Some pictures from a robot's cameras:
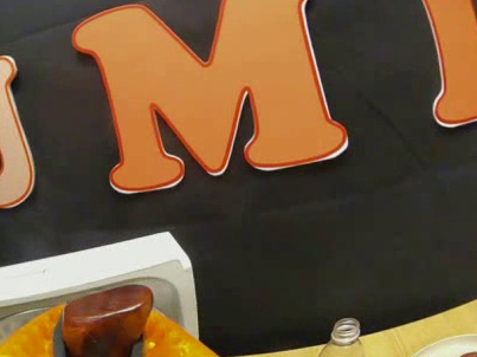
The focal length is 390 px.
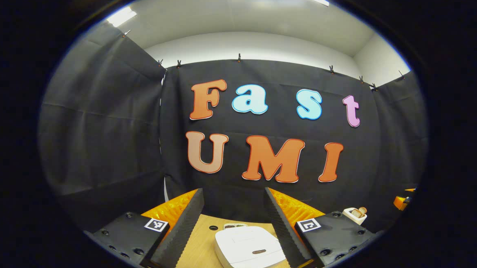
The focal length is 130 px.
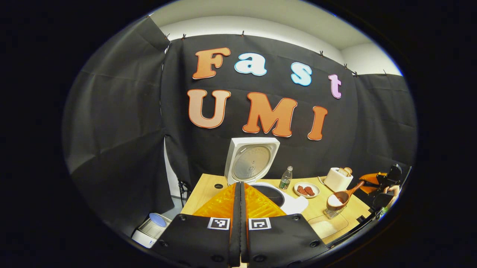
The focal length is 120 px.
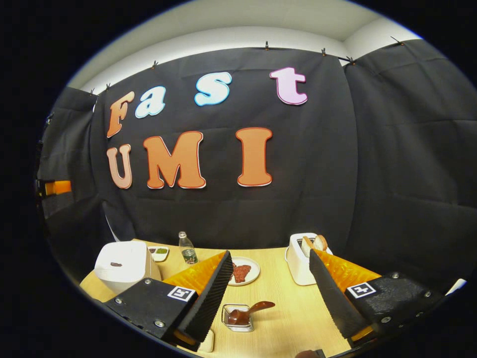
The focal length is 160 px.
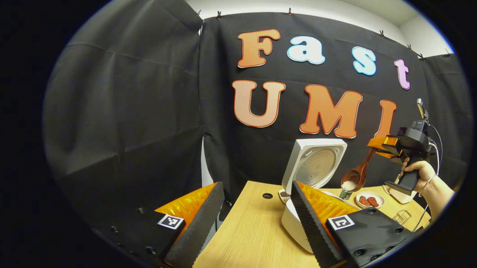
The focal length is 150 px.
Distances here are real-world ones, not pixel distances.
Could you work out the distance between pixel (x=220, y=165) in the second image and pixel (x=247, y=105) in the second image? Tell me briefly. That's roughly 47.5 cm.
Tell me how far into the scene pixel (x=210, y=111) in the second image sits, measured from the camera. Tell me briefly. I'd say 85.2 cm.
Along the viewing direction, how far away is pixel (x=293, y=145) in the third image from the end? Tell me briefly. 83.2 cm, roughly.
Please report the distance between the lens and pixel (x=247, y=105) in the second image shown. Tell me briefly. Around 81.8 cm.
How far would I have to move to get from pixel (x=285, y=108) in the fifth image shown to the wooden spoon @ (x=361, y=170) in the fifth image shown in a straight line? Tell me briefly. About 55.7 cm, straight-line.
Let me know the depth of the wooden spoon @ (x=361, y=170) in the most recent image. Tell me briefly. Around 29.3 cm.
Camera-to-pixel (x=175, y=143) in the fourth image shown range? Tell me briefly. Its depth is about 75.0 cm.
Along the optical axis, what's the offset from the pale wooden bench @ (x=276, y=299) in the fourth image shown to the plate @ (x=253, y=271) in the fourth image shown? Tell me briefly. By about 17.8 cm.
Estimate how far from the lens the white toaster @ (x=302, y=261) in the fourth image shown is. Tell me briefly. Somewhere near 40.8 cm.
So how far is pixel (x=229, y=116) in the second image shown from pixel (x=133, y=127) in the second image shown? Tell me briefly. My estimate is 63.8 cm.
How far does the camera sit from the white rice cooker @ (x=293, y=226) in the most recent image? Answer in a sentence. The camera is 36.7 cm from the white rice cooker @ (x=293, y=226) in the most recent image.
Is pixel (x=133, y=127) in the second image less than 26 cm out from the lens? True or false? False.
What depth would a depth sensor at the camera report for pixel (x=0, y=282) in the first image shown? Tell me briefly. Somewhere near 20.1 cm.
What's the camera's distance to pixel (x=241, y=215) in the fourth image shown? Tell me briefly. Roughly 79.2 cm.
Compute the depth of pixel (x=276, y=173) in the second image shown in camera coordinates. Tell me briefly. That's 74.4 cm.
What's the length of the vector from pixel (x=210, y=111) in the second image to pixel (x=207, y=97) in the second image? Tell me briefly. Around 11.9 cm, point to point.
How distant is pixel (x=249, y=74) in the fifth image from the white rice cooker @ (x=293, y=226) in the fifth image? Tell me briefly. They're about 88.5 cm apart.
